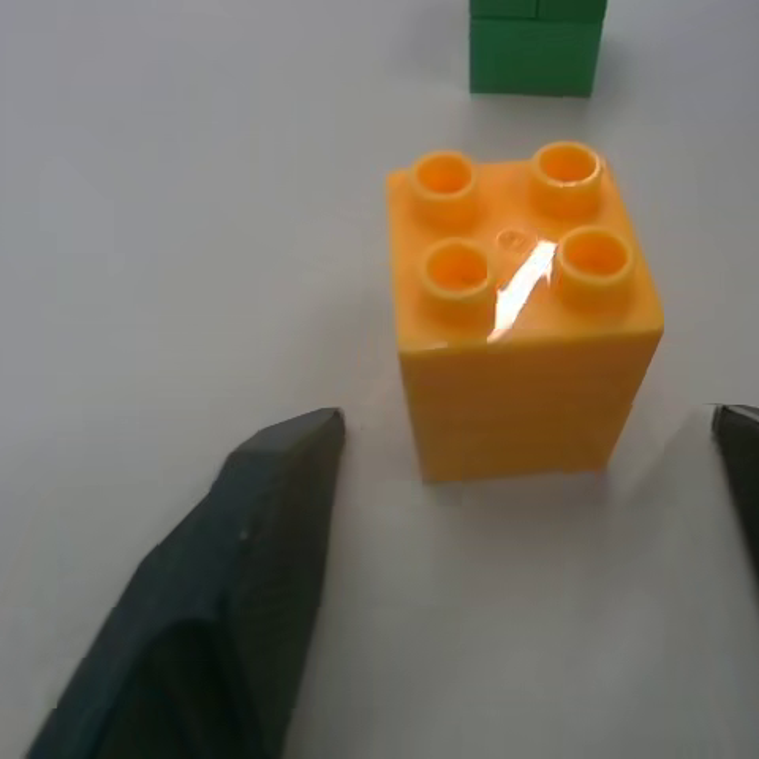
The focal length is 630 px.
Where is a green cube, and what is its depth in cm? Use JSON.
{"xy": [519, 56], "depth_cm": 14.2}
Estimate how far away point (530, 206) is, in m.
0.083
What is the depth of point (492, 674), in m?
0.083
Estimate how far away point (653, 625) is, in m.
0.087
